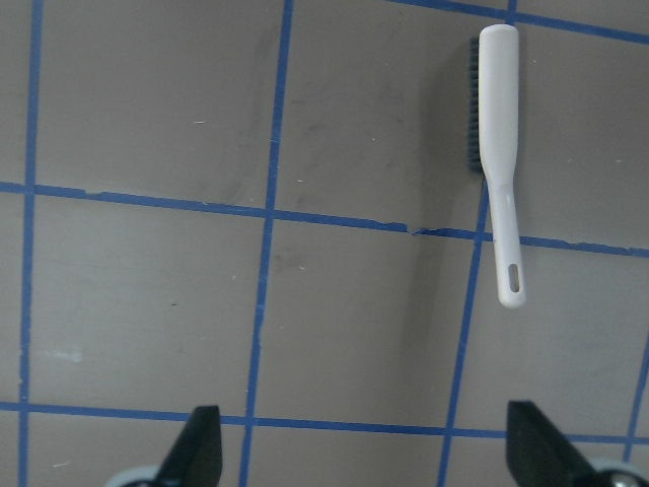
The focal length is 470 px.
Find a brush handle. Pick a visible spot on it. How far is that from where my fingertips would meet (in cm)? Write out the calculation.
Where the fingertips would meet: at (361, 414), depth: about 16.0 cm
Brush handle: at (510, 278), depth: about 47.4 cm
Forward = object depth - fingertip depth = 47.4 - 16.0 = 31.4 cm
Right of the fingertips: about 17.4 cm
Down from the fingertips: about -2.4 cm
Straight-line distance = sqrt(forward^2 + right^2 + down^2) = sqrt(31.4^2 + 17.4^2 + (-2.4)^2) = 36.0 cm
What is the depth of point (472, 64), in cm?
50.4
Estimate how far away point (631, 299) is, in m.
0.565
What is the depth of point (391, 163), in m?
0.514
